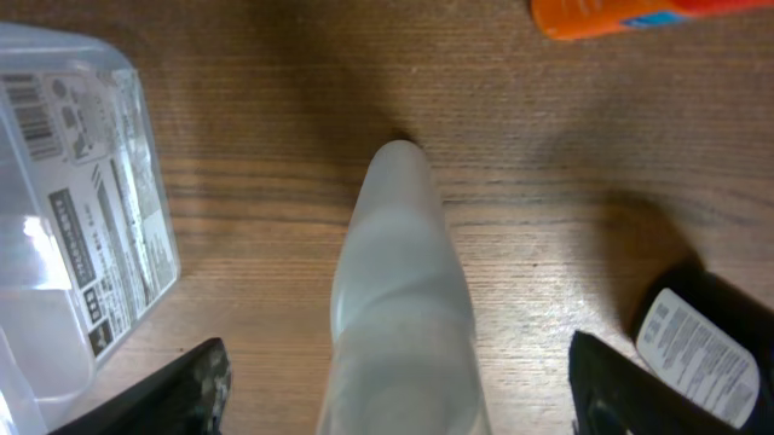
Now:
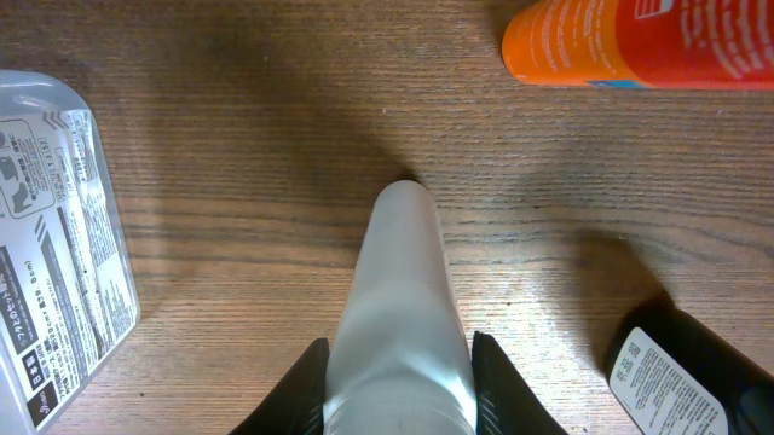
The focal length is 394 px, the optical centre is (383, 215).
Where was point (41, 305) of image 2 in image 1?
[98, 247]
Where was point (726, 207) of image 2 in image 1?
[763, 167]
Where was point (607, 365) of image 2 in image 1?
[634, 328]
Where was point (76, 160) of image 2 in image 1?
[125, 117]
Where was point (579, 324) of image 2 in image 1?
[606, 287]
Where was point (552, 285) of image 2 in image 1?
[578, 247]
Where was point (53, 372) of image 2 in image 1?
[109, 311]
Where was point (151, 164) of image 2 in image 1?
[191, 126]
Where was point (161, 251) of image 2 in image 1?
[200, 211]
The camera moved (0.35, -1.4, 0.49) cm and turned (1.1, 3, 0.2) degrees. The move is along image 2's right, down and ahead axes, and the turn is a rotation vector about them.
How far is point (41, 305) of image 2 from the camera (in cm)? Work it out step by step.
In image 1: (98, 247)
Lens distortion: small
With the camera's turn undone = (98, 247) rotated by (-1.1, -3, -0.2) degrees = (65, 257)
Parallax in y = 257 - 305 = -48 px
Pixels from centre = 257 - 215 = 42 px
Depth = (focal length × move down - pixels from centre × move ahead) / parallax = (394 × (-1.4) - 42 × 0.49) / (-48) = (-551.6 - 20.58) / (-48) = -572.18 / (-48) = 11.9 cm
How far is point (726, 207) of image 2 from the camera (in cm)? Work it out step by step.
In image 1: (763, 167)
Lens distortion: small
With the camera's turn undone = (763, 167) rotated by (-1.1, -3, -0.2) degrees = (724, 175)
Parallax in y = 175 - 207 = -32 px
Pixels from centre = 175 - 215 = -40 px
Depth = (focal length × move down - pixels from centre × move ahead) / parallax = (394 × (-1.4) - (-40) × 0.49) / (-32) = (-551.6 - (-19.6)) / (-32) = -532 / (-32) = 16.6 cm
